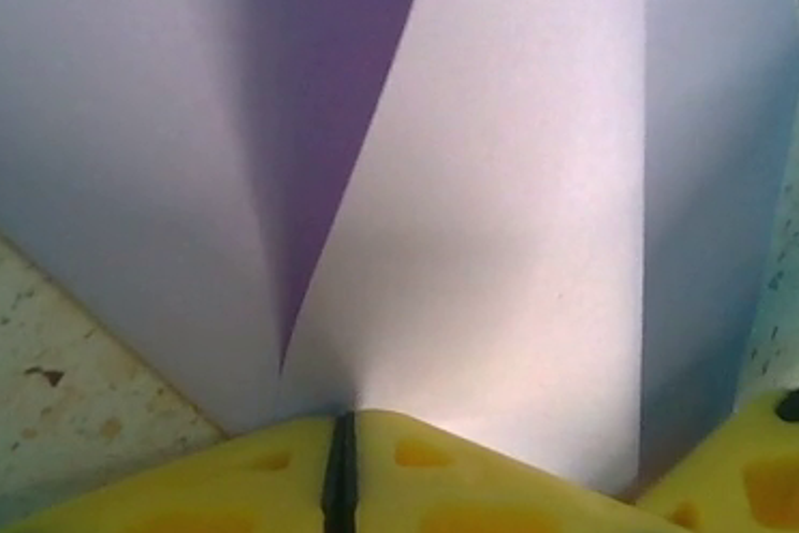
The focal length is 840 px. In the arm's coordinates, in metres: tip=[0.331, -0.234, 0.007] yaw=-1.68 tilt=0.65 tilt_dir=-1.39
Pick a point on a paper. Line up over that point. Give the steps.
Paper: at (342, 22)
Spot straight below the gripper: (337, 451)
Error right in the image ~ 0.000 m
Error up in the image ~ 0.048 m
Image right, in the arm's axes = (cos(yaw), sin(yaw)) = (cos(-1.68), sin(-1.68)) = (-0.109, -0.994)
Image up, in the arm's axes = (-sin(yaw), cos(yaw)) = (0.994, -0.109)
Move = error right * image right + error up * image up = 0.000 * (-0.109, -0.994) + 0.048 * (0.994, -0.109) = (0.048, -0.005) m
New position = tip + move = (0.331, -0.234) + (0.048, -0.005) = (0.379, -0.239) m
Length of the move = sqrt(0.048**2 + (-0.005)**2) = 0.048 m
Lined up already (within 0.02 m)? 0.048 >= 0.02, so no
